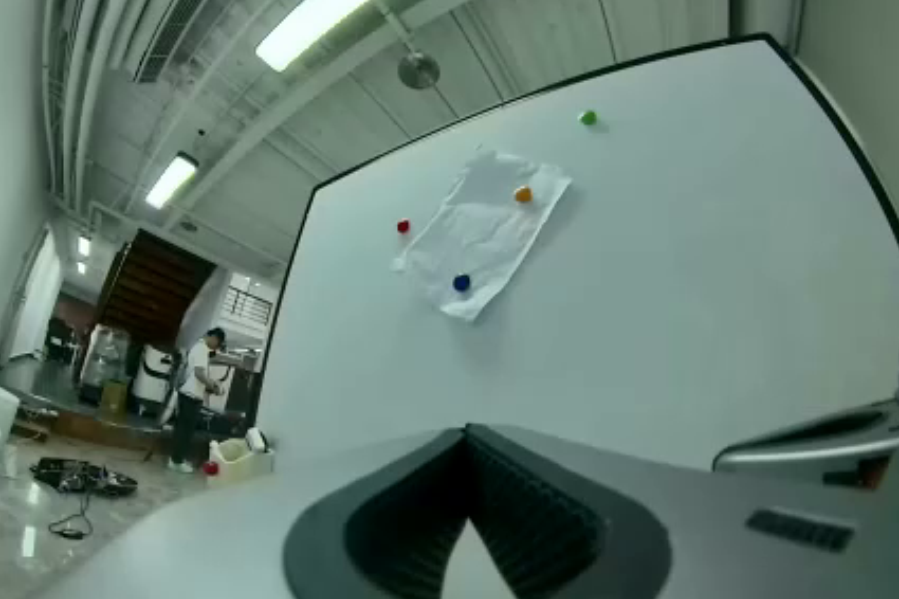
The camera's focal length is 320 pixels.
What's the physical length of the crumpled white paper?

0.305 meters

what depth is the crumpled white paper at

0.530 meters

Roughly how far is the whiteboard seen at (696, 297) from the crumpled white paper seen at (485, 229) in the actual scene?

0.329 meters

